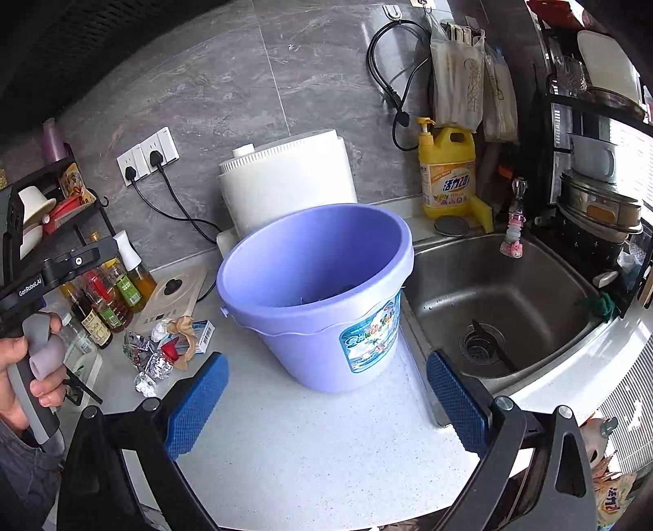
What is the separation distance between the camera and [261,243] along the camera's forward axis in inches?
11.89

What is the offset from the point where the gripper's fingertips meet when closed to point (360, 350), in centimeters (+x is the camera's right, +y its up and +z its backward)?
(3.0, -2.7, -9.2)

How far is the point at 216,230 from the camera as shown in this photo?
0.58 metres

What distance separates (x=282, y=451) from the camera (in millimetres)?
231

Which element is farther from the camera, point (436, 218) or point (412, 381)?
point (436, 218)

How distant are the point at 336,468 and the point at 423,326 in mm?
377

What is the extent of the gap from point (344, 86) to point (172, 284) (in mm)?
598

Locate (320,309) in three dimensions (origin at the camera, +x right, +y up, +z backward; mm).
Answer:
(-4, -20, -166)

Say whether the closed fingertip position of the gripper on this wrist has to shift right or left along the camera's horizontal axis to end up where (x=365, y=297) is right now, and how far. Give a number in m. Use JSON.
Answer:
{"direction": "right", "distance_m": 0.026}

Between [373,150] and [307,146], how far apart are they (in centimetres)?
28.0

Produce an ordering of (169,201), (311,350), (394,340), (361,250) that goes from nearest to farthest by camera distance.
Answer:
(311,350) → (394,340) → (361,250) → (169,201)

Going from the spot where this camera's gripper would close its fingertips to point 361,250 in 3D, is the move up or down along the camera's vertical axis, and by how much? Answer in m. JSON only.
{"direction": "up", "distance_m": 0.074}

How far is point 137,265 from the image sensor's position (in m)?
0.53

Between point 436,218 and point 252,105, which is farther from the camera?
point 436,218

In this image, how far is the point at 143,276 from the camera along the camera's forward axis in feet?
1.79

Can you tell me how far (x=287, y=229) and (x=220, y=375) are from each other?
24.2 cm

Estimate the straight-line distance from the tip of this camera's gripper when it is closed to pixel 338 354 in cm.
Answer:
9.3

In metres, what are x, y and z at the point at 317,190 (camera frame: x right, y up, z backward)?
(-0.012, 0.120, -0.322)

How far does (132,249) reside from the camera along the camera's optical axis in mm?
512

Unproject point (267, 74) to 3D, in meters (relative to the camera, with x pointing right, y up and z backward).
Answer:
(-0.123, 0.428, -0.381)

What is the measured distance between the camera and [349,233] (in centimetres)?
31.5

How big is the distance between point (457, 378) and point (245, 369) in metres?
0.32

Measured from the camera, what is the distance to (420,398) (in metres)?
0.25

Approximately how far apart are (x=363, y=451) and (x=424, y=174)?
20.68 inches

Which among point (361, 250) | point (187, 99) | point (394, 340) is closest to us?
point (394, 340)

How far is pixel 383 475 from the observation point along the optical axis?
0.19 meters

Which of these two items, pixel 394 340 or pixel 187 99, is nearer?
pixel 394 340
